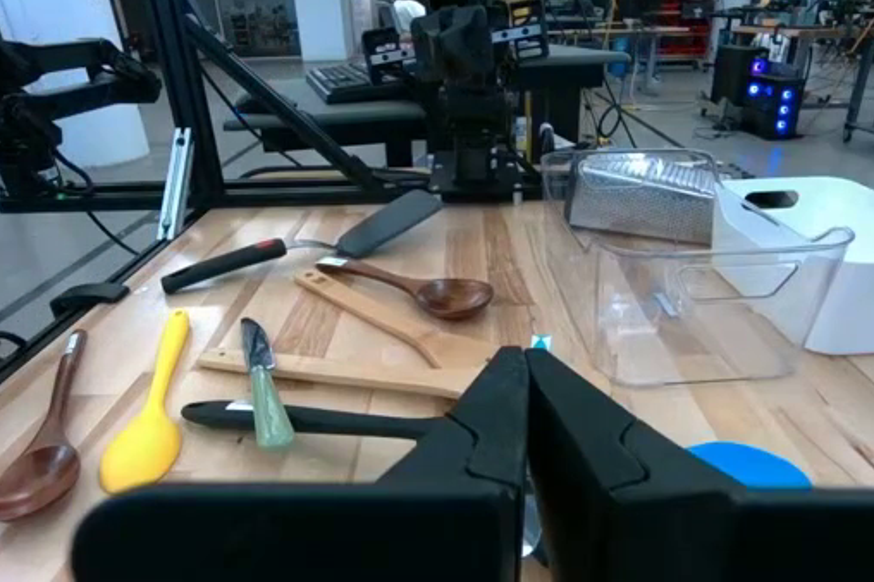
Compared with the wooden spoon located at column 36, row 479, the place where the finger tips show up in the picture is higher.
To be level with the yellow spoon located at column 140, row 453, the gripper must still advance 176 mm.
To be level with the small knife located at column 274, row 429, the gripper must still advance 164 mm.
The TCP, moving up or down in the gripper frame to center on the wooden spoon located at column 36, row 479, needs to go 159 mm down.
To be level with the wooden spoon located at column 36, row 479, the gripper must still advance 152 mm.
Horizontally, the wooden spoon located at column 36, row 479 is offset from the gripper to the left.
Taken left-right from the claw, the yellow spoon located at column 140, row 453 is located 209 mm left.
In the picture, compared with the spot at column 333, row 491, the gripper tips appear higher.
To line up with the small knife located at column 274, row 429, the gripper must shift left.
